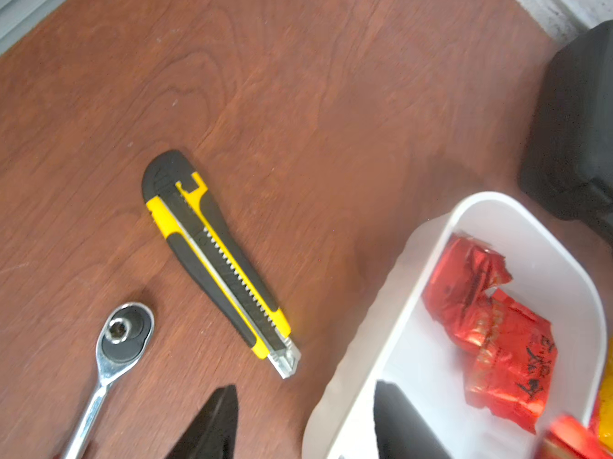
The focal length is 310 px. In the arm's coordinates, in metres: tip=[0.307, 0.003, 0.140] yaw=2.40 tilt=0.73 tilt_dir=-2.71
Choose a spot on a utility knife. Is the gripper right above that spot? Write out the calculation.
Utility knife: pixel (217, 266)
Spot straight below the gripper: (251, 332)
Gap right in the picture ≈ -0.024 m
Gap up in the picture ≈ 0.041 m
Picture right, in the arm's axes = (cos(yaw), sin(yaw)) = (cos(2.40), sin(2.40)) = (-0.737, 0.675)
Picture up, in the arm's axes = (-sin(yaw), cos(yaw)) = (-0.675, -0.737)
Move = gap right × picture right + gap up × picture up = -0.024 × (-0.737, 0.675) + 0.041 × (-0.675, -0.737) = (-0.010, -0.046) m
Goal = tip + move = (0.307, 0.003) + (-0.010, -0.046) = (0.297, -0.043) m
Distance to move = √((-0.010)² + (-0.046)²) = 0.047 m
Lined up (within 0.02 m)? 0.047 ≥ 0.02, so no
